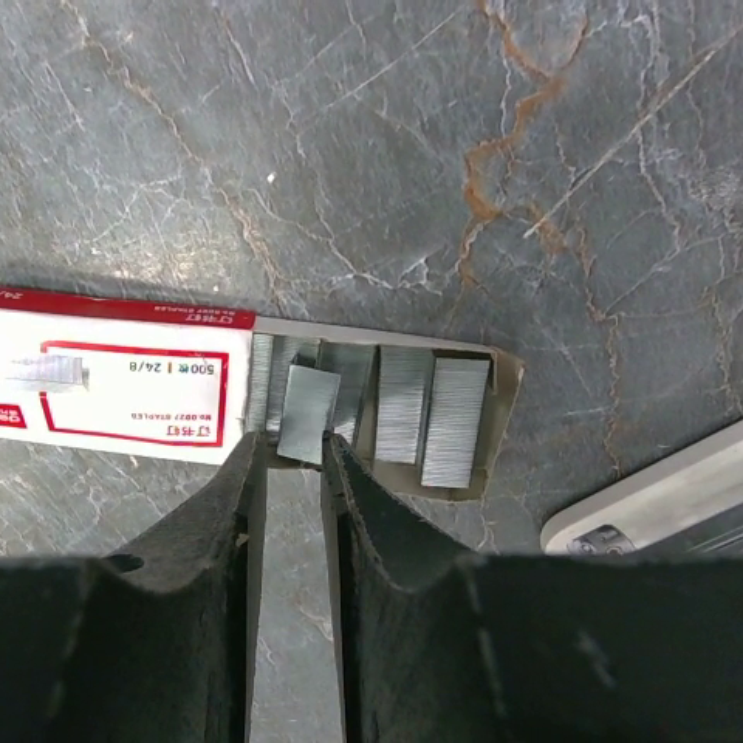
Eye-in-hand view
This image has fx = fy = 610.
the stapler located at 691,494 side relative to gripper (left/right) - right
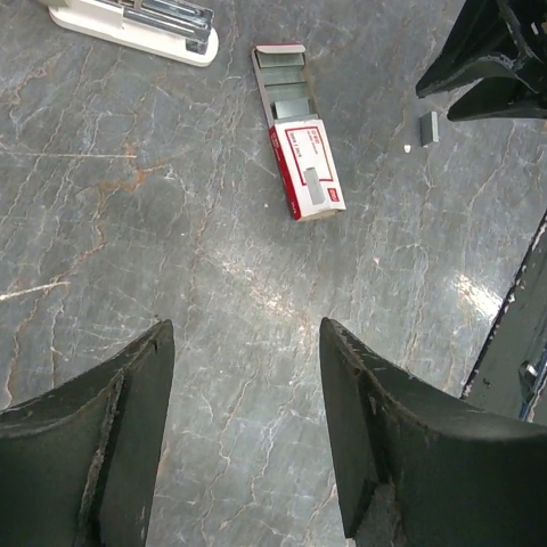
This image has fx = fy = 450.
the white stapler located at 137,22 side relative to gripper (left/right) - left
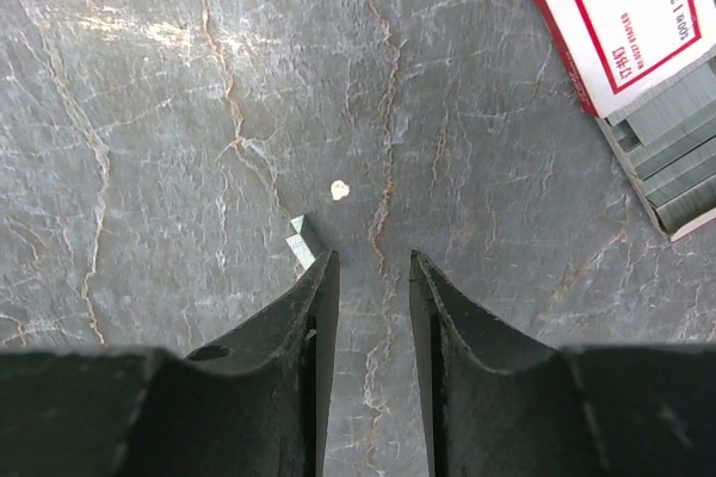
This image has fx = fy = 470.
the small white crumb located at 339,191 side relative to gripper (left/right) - left
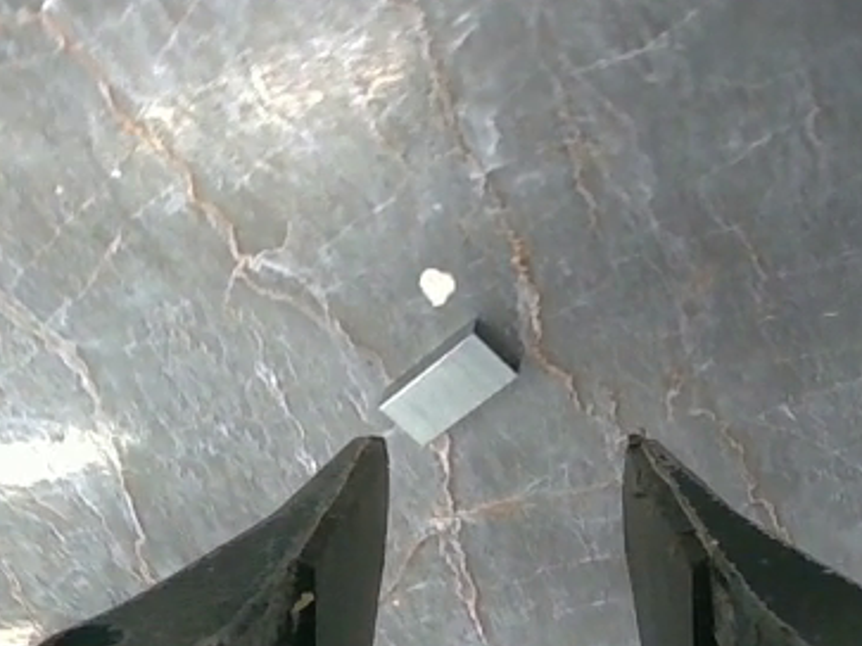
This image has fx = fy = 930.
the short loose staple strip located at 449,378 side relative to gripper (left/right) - left
